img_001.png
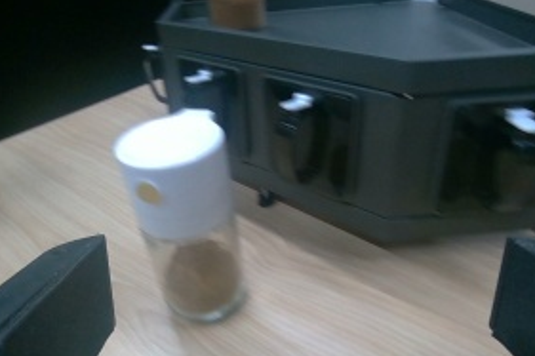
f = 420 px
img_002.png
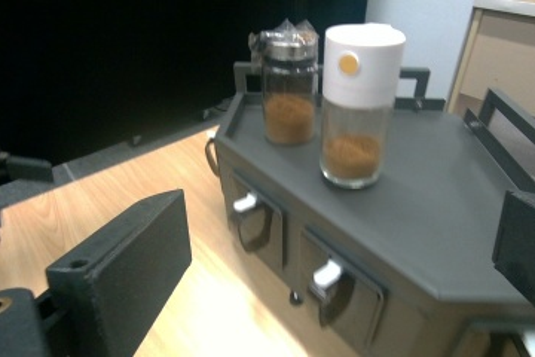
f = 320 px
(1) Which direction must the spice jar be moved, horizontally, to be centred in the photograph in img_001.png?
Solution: Right.
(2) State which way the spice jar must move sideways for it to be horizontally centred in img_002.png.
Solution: Left.
